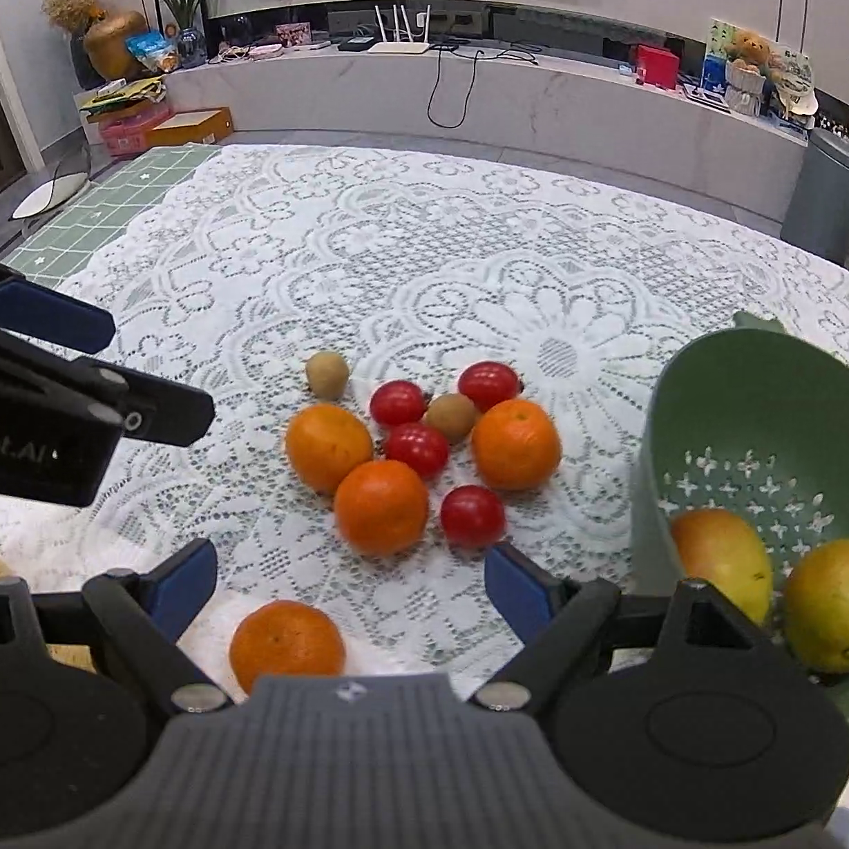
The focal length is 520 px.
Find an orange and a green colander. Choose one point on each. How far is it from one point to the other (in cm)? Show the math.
Orange: pixel (515, 439), depth ≈ 23.7 cm
Green colander: pixel (760, 426), depth ≈ 23.0 cm
Difference in the image plane ≈ 15.9 cm
Depth difference = 23.7 − 23.0 = 0.7 cm
Distance = √(difference in the image plane² + depth difference²) = √(15.9² + 0.7²) = 15.9 cm
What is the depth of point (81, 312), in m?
0.169
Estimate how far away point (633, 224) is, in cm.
41.5
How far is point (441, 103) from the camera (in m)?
1.450
